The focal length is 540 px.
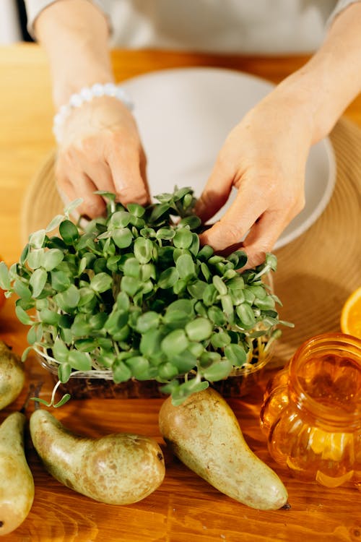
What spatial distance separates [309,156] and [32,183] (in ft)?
1.52

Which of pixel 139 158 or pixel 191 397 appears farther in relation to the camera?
pixel 139 158

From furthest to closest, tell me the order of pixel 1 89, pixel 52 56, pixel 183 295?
pixel 1 89 > pixel 52 56 > pixel 183 295

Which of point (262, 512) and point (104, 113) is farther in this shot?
point (104, 113)

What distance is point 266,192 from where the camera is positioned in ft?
2.03

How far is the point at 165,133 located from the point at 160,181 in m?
0.12

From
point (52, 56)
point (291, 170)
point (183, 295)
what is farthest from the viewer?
point (52, 56)

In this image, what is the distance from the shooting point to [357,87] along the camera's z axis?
2.55 ft

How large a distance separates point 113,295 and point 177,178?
0.38 meters

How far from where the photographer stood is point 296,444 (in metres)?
0.59

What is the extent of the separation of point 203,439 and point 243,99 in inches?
24.6

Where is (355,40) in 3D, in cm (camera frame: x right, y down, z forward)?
(25, -33, 77)

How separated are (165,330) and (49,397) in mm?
282

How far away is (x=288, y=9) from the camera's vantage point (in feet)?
3.40

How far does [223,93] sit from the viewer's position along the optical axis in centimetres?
98

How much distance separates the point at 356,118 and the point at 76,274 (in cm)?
69

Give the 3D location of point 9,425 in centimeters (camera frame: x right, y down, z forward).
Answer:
(-20, 18, 63)

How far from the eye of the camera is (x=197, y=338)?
48 cm

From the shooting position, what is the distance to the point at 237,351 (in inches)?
20.2

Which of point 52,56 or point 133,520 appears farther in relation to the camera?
point 52,56

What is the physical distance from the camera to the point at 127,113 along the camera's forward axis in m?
0.76

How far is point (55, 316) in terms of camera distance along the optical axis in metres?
0.52

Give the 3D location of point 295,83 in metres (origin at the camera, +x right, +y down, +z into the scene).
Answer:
(0.15, -0.25, 0.72)
